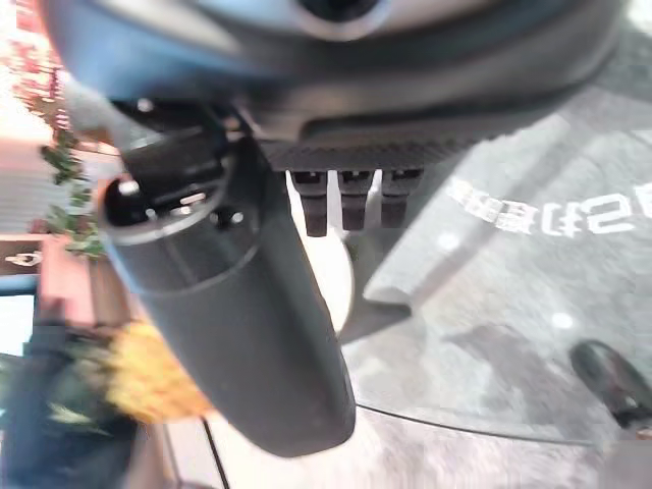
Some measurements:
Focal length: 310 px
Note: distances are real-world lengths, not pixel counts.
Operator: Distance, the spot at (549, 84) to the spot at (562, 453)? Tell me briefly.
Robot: Straight line: 69.3 cm.
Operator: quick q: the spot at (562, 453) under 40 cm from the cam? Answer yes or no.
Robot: no
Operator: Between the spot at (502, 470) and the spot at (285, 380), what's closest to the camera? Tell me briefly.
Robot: The spot at (285, 380) sits closer.
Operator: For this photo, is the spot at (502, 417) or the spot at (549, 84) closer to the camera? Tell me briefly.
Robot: It's the spot at (549, 84).
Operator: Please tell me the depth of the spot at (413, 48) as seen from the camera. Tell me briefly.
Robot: The spot at (413, 48) sits about 4.1 cm away.
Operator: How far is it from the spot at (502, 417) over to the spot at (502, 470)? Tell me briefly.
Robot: Roughly 10.1 cm in a straight line.
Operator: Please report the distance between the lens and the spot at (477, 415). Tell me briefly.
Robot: Depth: 61.0 cm.
